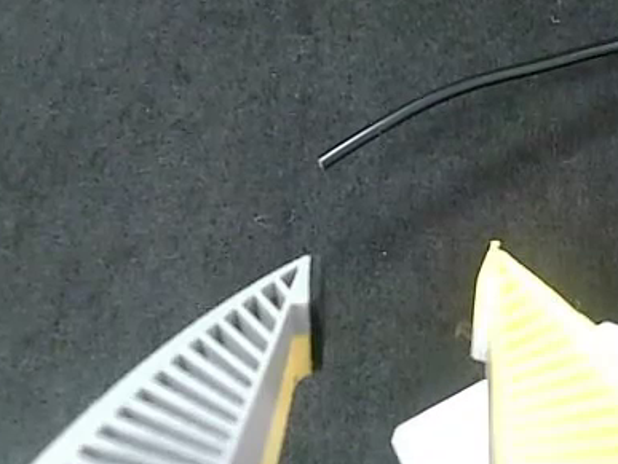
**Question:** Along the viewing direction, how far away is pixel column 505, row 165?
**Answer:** about 7 in

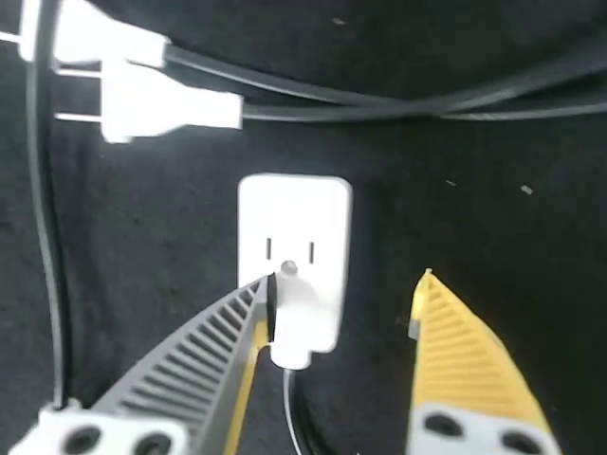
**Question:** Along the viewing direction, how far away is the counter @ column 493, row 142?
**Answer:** about 5 in

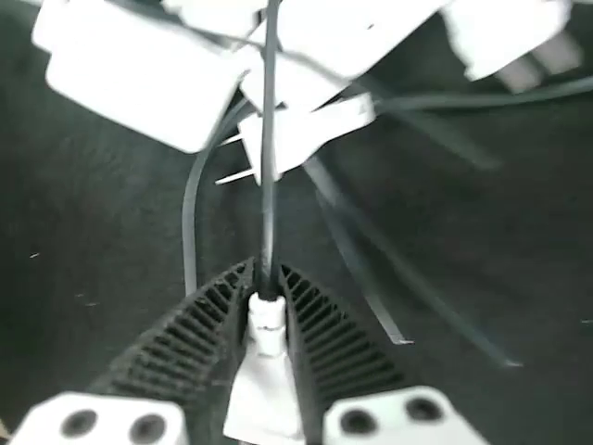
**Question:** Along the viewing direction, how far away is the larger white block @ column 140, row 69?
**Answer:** about 5 in

